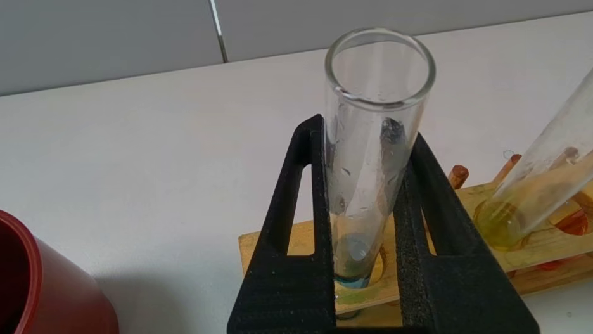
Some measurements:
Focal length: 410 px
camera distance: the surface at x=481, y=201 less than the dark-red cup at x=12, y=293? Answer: Yes.
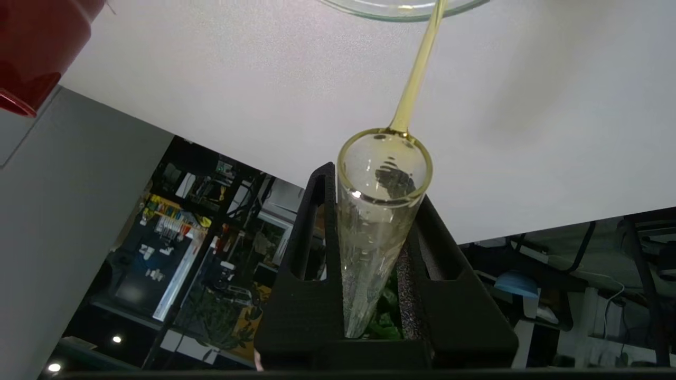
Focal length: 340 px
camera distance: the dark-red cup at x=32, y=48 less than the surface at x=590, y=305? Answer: Yes.
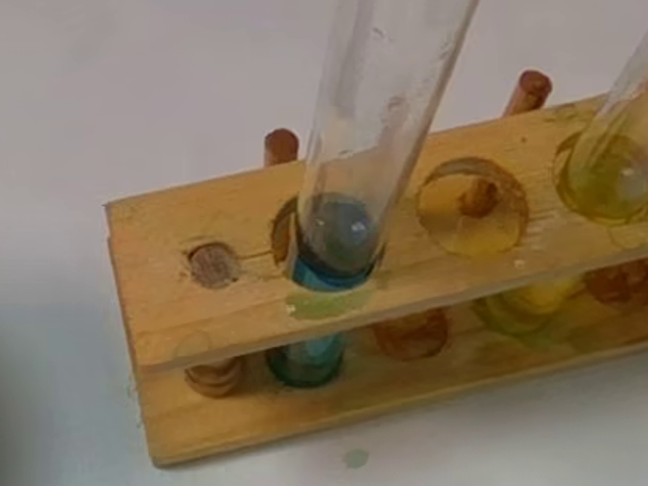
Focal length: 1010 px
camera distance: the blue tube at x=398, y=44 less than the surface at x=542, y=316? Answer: Yes.
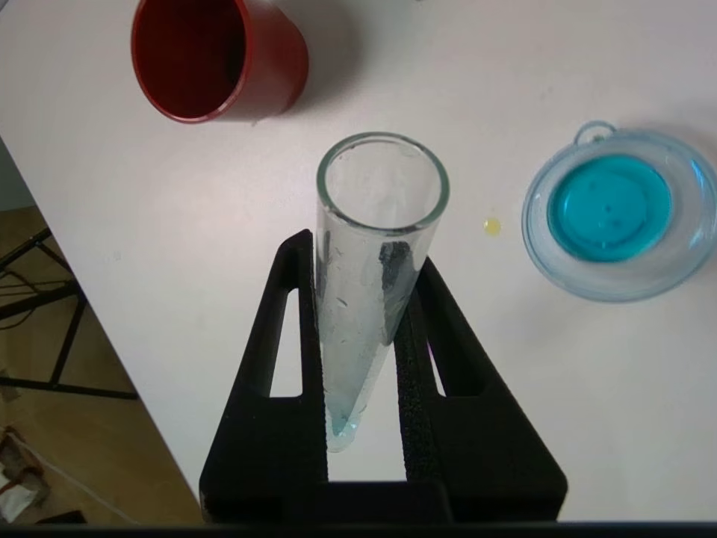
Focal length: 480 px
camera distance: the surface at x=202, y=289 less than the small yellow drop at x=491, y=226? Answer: No.
